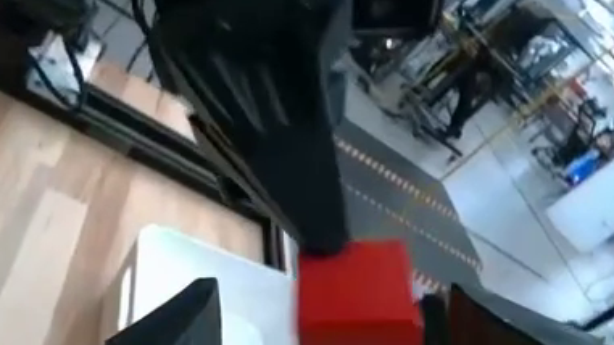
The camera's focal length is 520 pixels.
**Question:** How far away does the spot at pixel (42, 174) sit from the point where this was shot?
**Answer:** About 20.5 inches

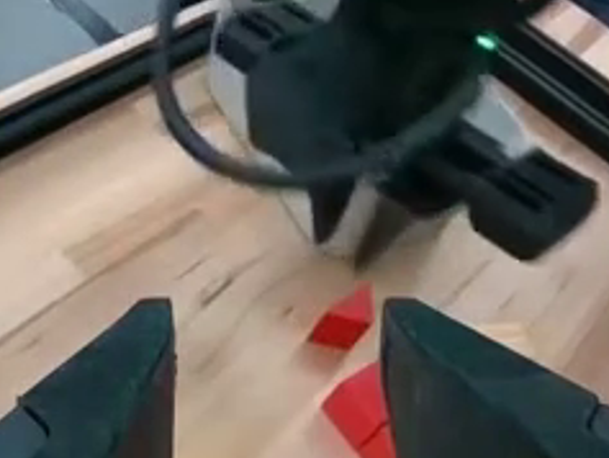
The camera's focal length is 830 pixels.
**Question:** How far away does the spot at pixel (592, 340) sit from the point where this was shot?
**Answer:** About 22.7 inches

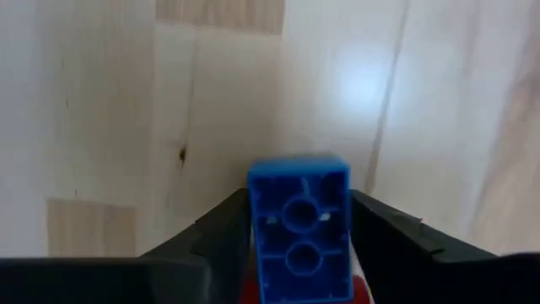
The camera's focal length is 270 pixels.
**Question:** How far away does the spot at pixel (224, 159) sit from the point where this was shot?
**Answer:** About 4.4 inches

